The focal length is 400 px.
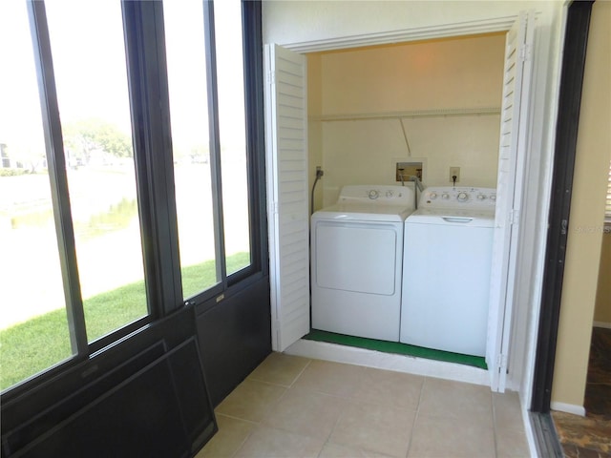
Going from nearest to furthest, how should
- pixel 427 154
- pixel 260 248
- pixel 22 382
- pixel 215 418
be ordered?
pixel 22 382 < pixel 215 418 < pixel 260 248 < pixel 427 154

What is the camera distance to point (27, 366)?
1429 mm

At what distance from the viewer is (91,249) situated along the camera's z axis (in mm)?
1604

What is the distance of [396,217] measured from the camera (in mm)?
2715

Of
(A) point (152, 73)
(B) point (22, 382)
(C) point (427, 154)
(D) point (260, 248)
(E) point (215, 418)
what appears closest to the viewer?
(B) point (22, 382)

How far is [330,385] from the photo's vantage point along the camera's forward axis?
2488 mm

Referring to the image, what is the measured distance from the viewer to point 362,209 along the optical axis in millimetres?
3012

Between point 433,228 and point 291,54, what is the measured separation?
142cm

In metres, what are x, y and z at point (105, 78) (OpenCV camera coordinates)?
(-0.79, -0.59, 1.58)

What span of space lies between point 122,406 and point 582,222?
86.0 inches

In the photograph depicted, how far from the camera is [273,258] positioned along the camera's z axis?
8.58ft

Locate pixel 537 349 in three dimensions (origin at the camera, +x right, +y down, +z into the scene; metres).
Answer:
(1.19, 0.62, 2.06)

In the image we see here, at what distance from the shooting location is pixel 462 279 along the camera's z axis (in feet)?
8.53

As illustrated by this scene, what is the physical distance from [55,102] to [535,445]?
7.99 feet

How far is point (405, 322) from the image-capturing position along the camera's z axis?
280 cm

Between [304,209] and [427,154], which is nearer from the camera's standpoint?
[304,209]

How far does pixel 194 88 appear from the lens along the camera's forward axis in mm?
2027

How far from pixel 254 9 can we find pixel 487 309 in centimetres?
236

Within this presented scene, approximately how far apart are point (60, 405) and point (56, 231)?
60 centimetres

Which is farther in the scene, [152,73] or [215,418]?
[215,418]

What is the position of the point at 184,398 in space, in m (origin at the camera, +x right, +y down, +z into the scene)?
(-0.57, 0.80, 1.89)

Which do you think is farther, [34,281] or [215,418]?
[215,418]

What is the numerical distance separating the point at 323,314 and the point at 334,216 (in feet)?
2.48
